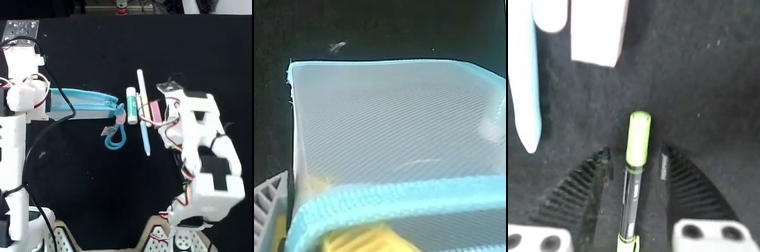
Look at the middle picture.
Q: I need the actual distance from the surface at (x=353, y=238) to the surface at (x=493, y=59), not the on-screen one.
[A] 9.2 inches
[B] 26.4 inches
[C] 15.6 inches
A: [A] 9.2 inches
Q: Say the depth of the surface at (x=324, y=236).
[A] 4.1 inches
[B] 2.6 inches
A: [A] 4.1 inches
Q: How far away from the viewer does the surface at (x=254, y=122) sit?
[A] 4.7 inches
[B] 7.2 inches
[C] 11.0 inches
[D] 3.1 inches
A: [C] 11.0 inches
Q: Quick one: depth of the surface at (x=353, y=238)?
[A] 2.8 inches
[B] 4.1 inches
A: [B] 4.1 inches
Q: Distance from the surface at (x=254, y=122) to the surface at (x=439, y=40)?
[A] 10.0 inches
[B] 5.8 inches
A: [B] 5.8 inches
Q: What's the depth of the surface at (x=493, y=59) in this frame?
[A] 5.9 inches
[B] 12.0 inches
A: [B] 12.0 inches
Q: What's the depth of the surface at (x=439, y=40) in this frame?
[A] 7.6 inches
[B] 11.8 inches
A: [B] 11.8 inches
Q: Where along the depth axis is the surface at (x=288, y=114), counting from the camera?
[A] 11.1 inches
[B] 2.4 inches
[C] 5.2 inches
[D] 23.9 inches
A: [A] 11.1 inches
